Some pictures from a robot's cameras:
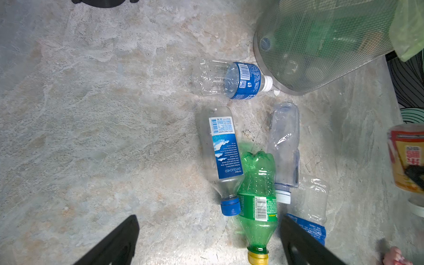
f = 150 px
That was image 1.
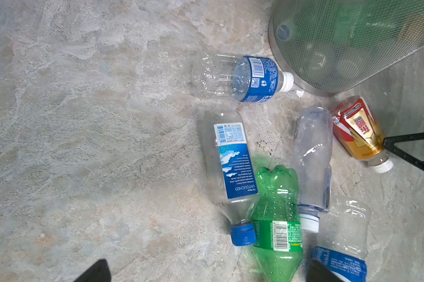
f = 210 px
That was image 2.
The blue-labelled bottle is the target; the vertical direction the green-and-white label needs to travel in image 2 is up.
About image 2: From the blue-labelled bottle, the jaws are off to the left as seen in the photo.
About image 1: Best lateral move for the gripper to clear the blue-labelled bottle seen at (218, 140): left.
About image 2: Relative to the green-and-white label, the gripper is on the left.
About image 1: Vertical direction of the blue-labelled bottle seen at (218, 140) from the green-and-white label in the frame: up
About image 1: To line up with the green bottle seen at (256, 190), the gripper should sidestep right.
